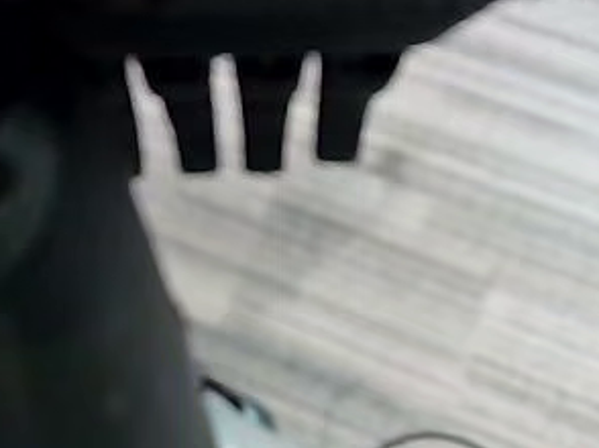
Input: Report the point-to-point distance between the spot at pixel column 302, row 172 and the spot at pixel column 549, row 359.
A) 21.7 inches B) 10.3 inches
Output: B
Input: Report the point-to-point distance between the spot at pixel column 64, row 332 and the spot at pixel column 410, row 383.
A) 18.9 inches B) 10.8 inches
Output: A
Input: Report the point-to-point distance between the spot at pixel column 445, row 367 and the spot at pixel column 524, row 222.
A) 2.7 inches B) 5.8 inches C) 12.7 inches
Output: B
Input: In this picture, how far from the camera is the spot at pixel column 302, row 172?
A) 4.8 inches B) 22.4 inches C) 13.4 inches D) 8.0 inches
Output: B
Input: Next: the spot at pixel column 64, row 332 or the spot at pixel column 524, row 222, which is closer to the camera?
A) the spot at pixel column 64, row 332 B) the spot at pixel column 524, row 222
Output: A
Input: From the camera, how far is the spot at pixel column 549, row 359?
A) 36.2 inches B) 21.3 inches
Output: B
Input: What's the depth to the spot at pixel column 410, row 383?
A) 20.9 inches B) 33.2 inches
Output: A
